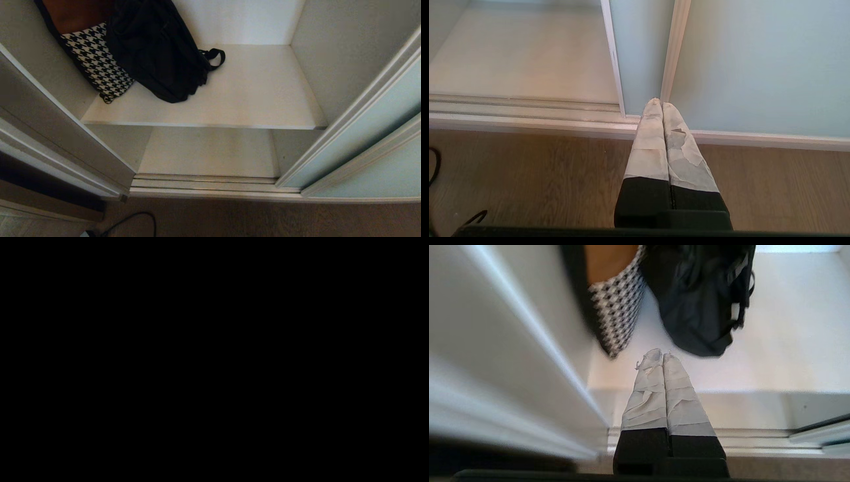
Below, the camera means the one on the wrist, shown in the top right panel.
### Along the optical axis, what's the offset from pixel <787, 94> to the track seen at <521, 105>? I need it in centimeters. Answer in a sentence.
From the camera, the track seen at <521, 105> is more distant than pixel <787, 94> by 25.3 cm.

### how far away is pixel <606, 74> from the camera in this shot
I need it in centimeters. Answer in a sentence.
Measured from the camera, pixel <606, 74> is 78.7 cm away.

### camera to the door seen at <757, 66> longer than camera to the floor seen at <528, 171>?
No.

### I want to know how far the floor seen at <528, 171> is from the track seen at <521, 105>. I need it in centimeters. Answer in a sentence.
From the floor seen at <528, 171> to the track seen at <521, 105> it is 22.9 cm.

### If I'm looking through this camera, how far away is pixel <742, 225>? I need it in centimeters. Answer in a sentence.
Pixel <742, 225> is at a depth of 66.1 cm.

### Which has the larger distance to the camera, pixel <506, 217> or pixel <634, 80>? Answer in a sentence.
From the camera's viewpoint, the farther of pixel <506, 217> and pixel <634, 80> is pixel <506, 217>.

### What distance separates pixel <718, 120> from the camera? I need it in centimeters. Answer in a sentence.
From the lens, pixel <718, 120> is about 61.6 cm away.

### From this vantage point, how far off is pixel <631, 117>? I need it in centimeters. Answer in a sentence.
Pixel <631, 117> has a depth from the camera of 71.3 cm.

